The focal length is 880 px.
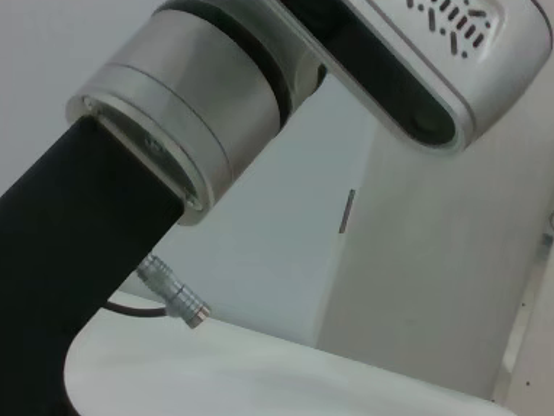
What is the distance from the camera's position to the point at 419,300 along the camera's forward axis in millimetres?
1825

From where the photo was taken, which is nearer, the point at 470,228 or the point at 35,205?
the point at 35,205

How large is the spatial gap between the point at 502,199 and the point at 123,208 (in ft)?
5.506

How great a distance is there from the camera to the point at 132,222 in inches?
10.40

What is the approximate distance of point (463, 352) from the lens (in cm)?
190.6

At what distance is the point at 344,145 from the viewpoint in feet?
2.753

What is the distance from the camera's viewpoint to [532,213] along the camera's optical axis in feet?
6.244

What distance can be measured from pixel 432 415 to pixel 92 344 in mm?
280

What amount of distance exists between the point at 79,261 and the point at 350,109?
600mm

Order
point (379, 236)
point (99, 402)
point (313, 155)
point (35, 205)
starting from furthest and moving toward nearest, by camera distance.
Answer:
point (379, 236), point (313, 155), point (99, 402), point (35, 205)

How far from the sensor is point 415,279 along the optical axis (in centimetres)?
180.8

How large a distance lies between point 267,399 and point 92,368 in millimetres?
130

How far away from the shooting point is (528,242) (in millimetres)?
1918

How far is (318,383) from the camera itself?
2.370ft

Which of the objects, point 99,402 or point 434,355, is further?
point 434,355

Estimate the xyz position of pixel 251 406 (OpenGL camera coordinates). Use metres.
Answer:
(-0.018, -0.141, -0.617)

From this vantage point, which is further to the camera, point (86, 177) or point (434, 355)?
point (434, 355)

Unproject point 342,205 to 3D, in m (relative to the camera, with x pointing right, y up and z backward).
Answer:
(0.063, 0.003, -0.848)

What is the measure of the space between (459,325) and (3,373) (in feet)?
5.626

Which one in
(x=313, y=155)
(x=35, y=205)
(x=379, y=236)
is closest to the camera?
(x=35, y=205)

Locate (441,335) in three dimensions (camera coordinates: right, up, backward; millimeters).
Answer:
(348, -271, -1873)

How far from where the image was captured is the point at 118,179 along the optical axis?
0.863ft

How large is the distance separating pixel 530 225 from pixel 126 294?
1252mm
